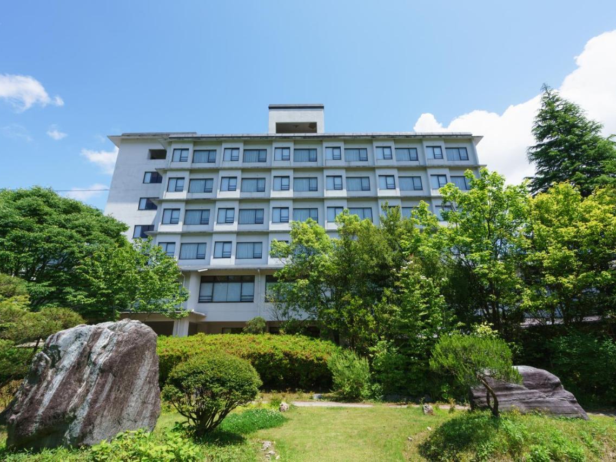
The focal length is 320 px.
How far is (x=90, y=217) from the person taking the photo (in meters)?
21.2

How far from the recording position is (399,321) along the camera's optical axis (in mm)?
14027

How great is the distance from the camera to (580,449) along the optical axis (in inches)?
248

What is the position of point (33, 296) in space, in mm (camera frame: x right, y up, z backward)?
(-14811, -3551, -17538)

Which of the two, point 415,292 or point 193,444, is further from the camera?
point 415,292

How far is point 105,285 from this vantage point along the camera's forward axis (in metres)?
18.3

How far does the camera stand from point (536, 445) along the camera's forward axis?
6526mm

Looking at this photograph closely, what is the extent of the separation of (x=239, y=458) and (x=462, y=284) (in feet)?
42.8

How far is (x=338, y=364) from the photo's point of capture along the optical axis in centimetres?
1346

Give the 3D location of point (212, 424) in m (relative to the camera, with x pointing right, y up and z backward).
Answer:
(-2.28, -4.62, -7.67)

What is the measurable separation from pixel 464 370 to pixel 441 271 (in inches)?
333

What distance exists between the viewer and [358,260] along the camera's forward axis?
17.3 meters

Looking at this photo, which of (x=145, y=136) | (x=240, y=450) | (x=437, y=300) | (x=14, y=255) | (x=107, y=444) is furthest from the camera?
(x=145, y=136)

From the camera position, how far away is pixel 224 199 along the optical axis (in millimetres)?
28081

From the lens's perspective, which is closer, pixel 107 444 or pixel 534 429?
pixel 107 444

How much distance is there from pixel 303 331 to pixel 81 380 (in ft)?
46.1

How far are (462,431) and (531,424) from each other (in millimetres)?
1639

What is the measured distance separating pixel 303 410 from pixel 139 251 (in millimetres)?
15617

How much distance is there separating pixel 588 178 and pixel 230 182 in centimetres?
2605

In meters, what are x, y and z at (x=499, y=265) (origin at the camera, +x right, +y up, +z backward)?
(8.32, -1.51, -13.80)

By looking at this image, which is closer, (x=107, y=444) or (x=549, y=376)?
(x=107, y=444)

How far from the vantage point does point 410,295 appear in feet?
45.9

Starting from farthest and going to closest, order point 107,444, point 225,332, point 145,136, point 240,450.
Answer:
point 145,136
point 225,332
point 240,450
point 107,444
